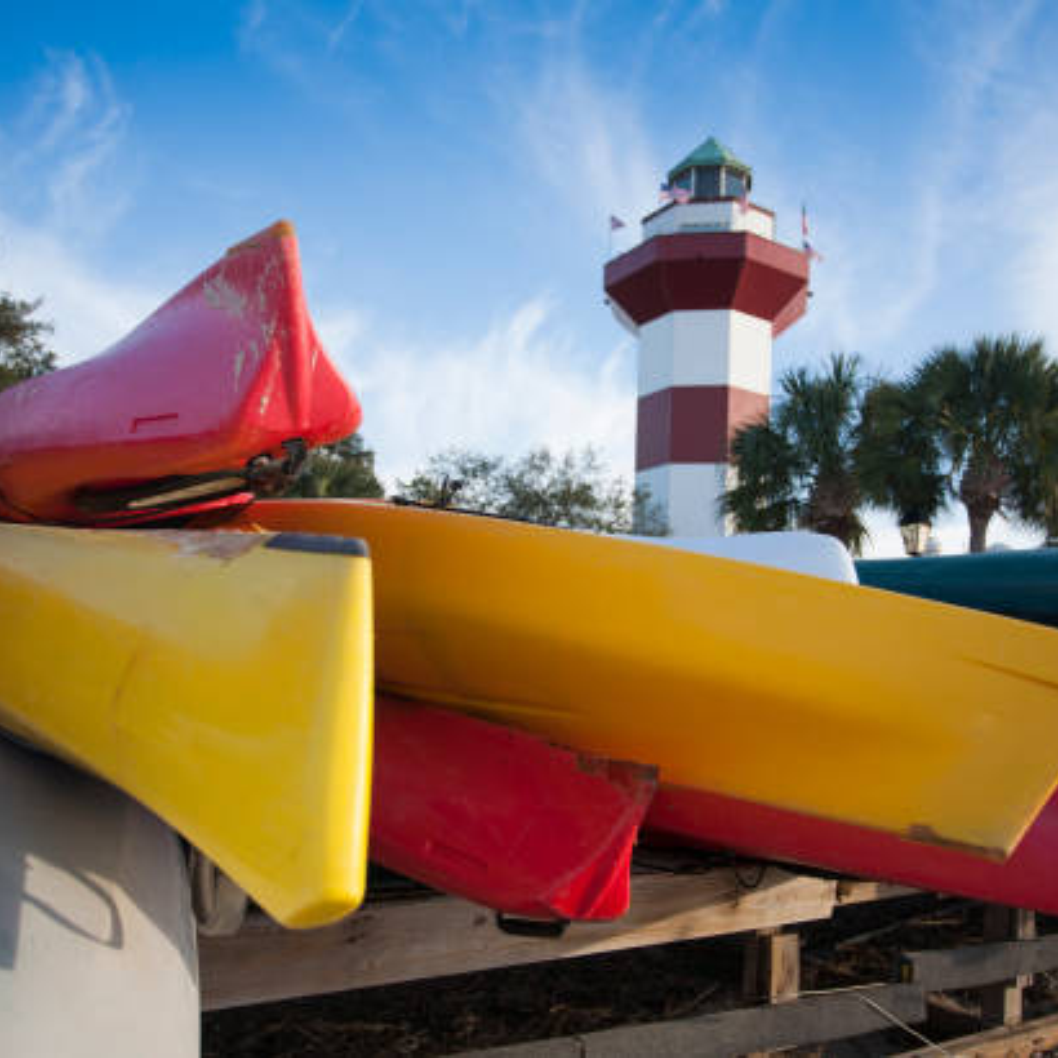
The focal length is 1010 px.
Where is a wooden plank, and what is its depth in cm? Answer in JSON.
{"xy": [483, 940], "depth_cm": 200.7}
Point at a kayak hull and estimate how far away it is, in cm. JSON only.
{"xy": [739, 672], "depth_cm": 153.8}
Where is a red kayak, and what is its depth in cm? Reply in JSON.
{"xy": [1048, 865], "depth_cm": 188.9}
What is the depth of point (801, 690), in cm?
152.9
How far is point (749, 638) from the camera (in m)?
1.546
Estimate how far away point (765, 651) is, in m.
1.541
